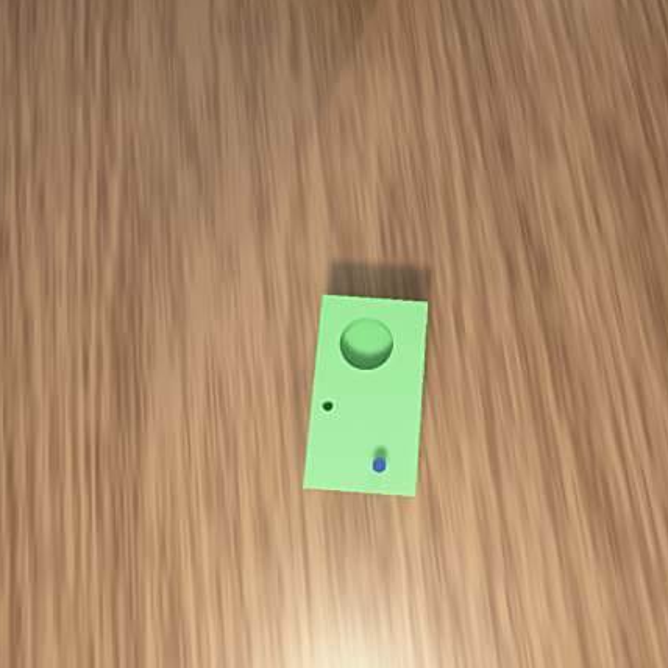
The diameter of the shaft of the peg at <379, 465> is 0.6 centimetres.
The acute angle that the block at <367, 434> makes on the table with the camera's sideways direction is 85 deg.
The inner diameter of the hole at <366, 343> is 2.4 centimetres.
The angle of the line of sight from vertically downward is 12 deg.
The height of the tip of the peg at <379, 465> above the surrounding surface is 0.7 centimetres.
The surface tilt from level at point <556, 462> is 0 deg.
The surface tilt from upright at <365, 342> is 90 deg.
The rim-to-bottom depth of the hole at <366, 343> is 1.1 centimetres.
